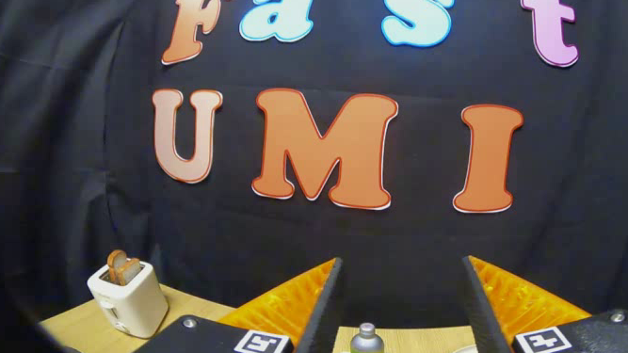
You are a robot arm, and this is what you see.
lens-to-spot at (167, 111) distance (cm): 87.3
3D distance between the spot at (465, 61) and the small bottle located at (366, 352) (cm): 75.9
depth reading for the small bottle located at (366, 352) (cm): 46.1
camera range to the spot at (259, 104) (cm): 78.2
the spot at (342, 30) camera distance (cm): 69.9
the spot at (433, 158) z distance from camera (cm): 69.0
